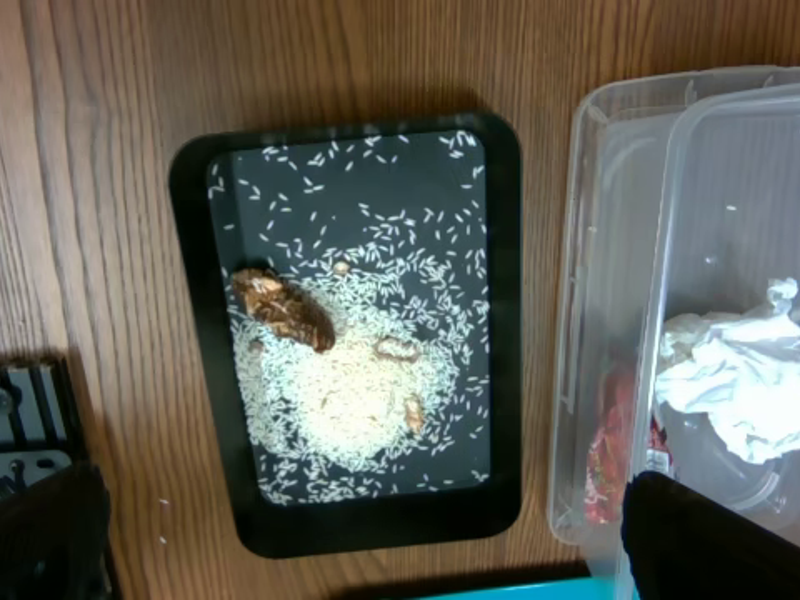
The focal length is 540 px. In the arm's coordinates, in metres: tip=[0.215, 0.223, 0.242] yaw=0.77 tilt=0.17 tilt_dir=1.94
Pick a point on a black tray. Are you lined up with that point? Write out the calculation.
Black tray: at (472, 509)
Spot straight below the gripper: (341, 237)
Offset right in the image ~ 0.096 m
Offset up in the image ~ -0.200 m
Image right, in the arm's axes = (cos(yaw), sin(yaw)) = (cos(0.77), sin(0.77)) = (0.718, 0.696)
Image up, in the arm's axes = (-sin(yaw), cos(yaw)) = (-0.696, 0.718)
Move = offset right * image right + offset up * image up = 0.096 * (0.718, 0.696) + (-0.200) * (-0.696, 0.718) = (0.208, -0.077) m
Goal = tip + move = (0.215, 0.223) + (0.208, -0.077) = (0.423, 0.146) m
Length of the move = sqrt(0.208**2 + (-0.077)**2) = 0.222 m
Lined up (within 0.02 m)? 0.222 >= 0.02, so no
